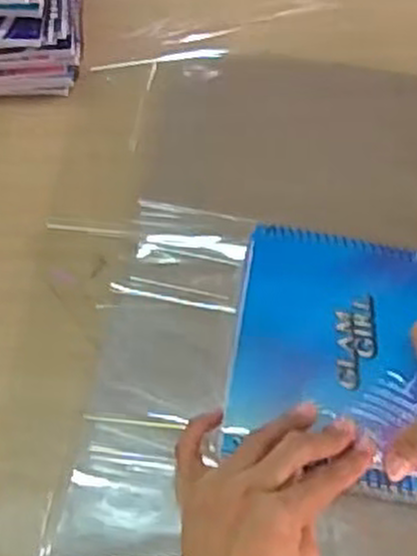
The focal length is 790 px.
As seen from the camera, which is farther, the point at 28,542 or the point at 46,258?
the point at 46,258

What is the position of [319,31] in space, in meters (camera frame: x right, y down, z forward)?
(0.104, -0.229, 0.722)

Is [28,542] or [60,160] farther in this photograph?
[60,160]

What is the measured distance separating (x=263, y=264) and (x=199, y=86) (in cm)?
21.0

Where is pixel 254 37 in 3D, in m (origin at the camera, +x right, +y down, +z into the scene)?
(0.043, -0.222, 0.714)

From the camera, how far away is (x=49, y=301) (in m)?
0.601

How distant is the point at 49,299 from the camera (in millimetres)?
602

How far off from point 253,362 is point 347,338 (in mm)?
64

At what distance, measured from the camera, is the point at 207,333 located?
1.975ft

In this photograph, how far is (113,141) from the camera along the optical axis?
65.7 centimetres

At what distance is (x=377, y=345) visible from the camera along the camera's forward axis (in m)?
0.542

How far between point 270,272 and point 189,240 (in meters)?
0.078

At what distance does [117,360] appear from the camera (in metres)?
0.592

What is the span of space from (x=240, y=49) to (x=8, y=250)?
28.1cm

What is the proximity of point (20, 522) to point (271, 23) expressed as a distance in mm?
475

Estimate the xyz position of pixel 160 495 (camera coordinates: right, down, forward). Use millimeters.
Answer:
(-35, 147, 566)

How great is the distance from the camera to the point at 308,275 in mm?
557

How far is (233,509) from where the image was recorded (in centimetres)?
47.1

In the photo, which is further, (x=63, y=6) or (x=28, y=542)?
(x=63, y=6)

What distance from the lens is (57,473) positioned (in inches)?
22.03

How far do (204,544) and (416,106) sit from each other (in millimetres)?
422
